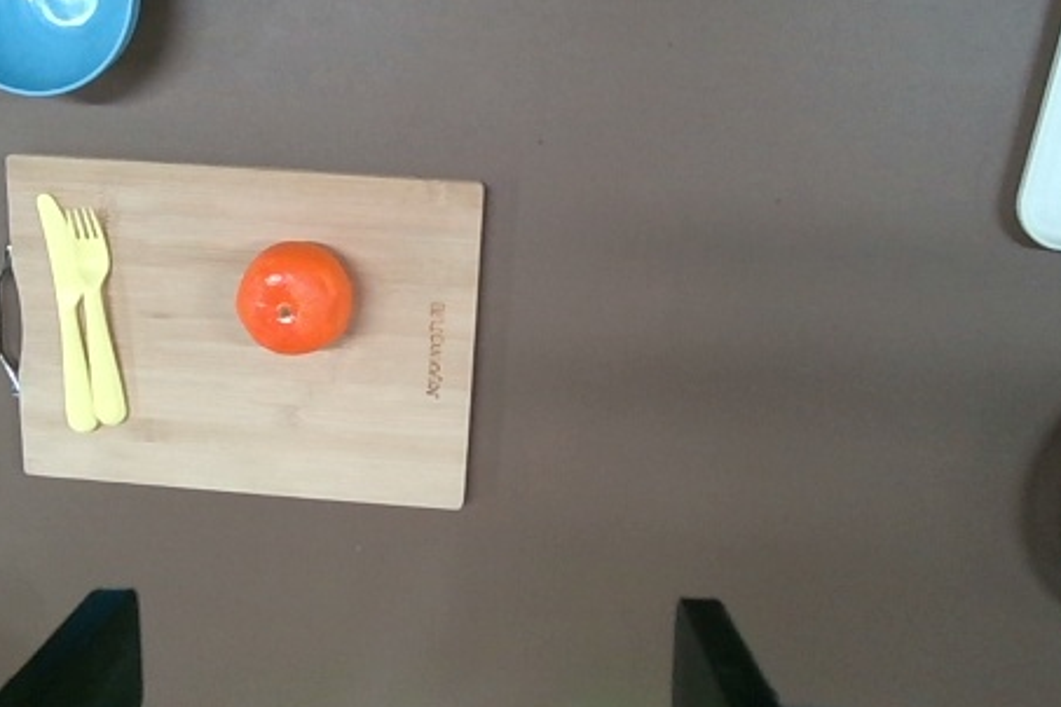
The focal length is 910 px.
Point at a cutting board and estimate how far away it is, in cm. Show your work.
Position in the image: (352, 422)
Opposite edges: (21, 316), (474, 346)
Span in pixels = √((474 − 21)² + (346 − 316)²) = 454 px
True span ≈ 32.5 cm
Depth = focal length × true span ÷ span in pixels = 910 × 32.5 ÷ 454 = 65.1 cm
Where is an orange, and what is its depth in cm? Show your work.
Position in the image: (296, 300)
Opposite edges: (237, 298), (352, 298)
Span in pixels = 352 − 237 = 115 px
True span ≈ 7.3 cm
Depth = focal length × true span ÷ span in pixels = 910 × 7.3 ÷ 115 = 57.8 cm
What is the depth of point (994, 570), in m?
0.677
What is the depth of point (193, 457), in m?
0.669
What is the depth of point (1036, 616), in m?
0.684
